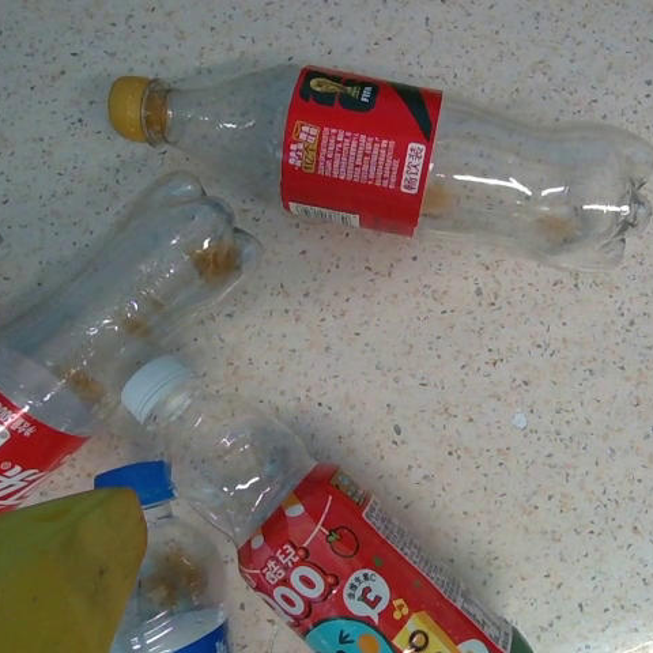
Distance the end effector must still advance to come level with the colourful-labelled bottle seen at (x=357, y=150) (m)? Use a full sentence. The along-axis distance from the fingertips to the colourful-labelled bottle seen at (x=357, y=150) works out to 0.168 m.
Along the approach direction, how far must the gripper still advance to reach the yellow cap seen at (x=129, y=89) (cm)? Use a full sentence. Along the gripper's pointing direction, the yellow cap seen at (x=129, y=89) lies ahead of the fingertips by 19.9 cm.
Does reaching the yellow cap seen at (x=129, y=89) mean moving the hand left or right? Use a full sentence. In the photo, the yellow cap seen at (x=129, y=89) is found to the left of the gripper.
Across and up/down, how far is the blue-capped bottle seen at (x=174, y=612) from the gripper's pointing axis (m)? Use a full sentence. To line the gripper up with the blue-capped bottle seen at (x=174, y=612) in its own frame, it should move 0.089 m left and 0.120 m down.
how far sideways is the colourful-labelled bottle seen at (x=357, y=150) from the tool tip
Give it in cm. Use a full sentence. The sideways correction needed to align the end effector with the colourful-labelled bottle seen at (x=357, y=150) is 2.2 cm left.
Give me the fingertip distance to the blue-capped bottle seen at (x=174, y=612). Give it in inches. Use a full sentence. Measured from the fingertips, the blue-capped bottle seen at (x=174, y=612) is 6.4 in away.
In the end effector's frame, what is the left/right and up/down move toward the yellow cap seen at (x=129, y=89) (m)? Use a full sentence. Aligning the claw with the yellow cap seen at (x=129, y=89) in the gripper frame takes 0.130 m left and 0.060 m up.
